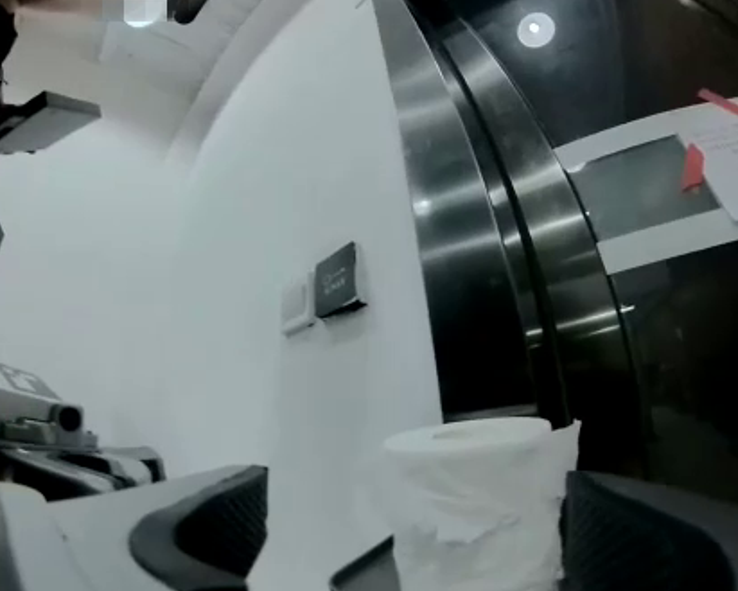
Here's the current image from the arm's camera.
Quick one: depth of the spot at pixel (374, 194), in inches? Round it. 15 inches or so.
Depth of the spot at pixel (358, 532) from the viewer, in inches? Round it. The depth is 10 inches.
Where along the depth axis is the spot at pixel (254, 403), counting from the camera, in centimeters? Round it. Around 48 centimeters.
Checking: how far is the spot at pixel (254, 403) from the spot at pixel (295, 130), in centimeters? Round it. roughly 68 centimeters
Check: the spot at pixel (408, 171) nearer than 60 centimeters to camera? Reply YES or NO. YES
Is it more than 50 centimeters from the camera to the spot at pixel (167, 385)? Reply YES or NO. YES
